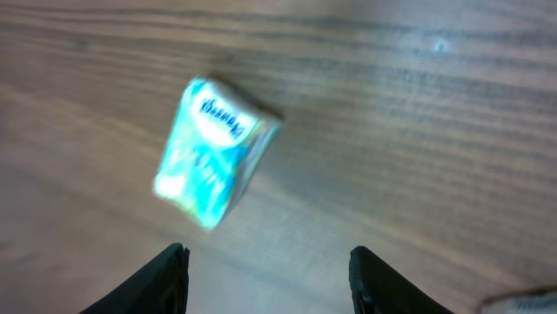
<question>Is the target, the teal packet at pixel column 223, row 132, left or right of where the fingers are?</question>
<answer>left</answer>
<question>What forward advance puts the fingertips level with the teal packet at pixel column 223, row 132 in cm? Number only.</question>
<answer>6.8</answer>
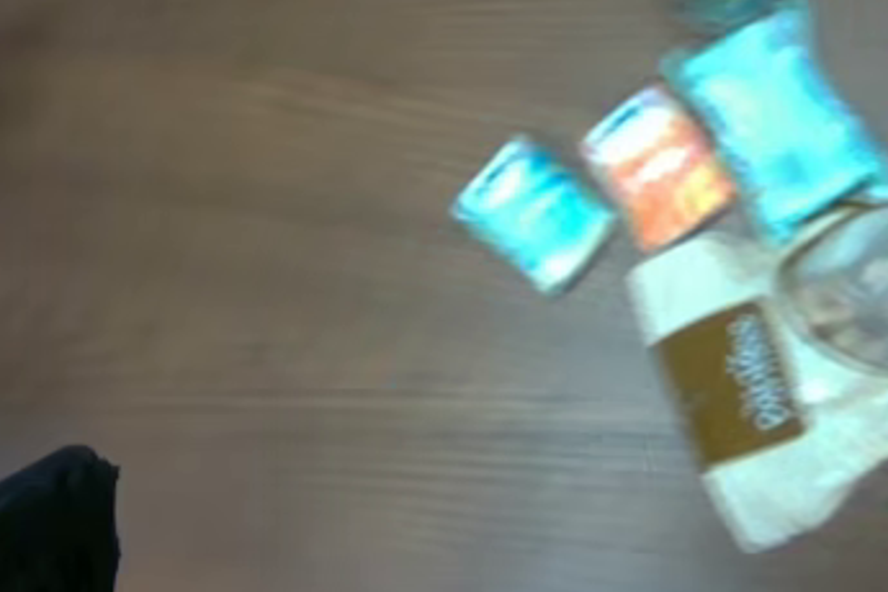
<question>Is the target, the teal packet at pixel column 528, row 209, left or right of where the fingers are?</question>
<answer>left</answer>
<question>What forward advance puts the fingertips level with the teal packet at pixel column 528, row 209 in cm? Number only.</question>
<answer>32.8</answer>
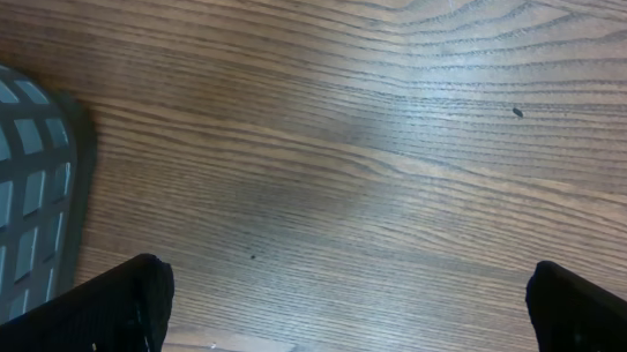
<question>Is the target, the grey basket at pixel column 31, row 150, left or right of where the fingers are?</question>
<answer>left</answer>
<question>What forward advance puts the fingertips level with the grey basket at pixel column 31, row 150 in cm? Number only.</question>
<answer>9.2</answer>
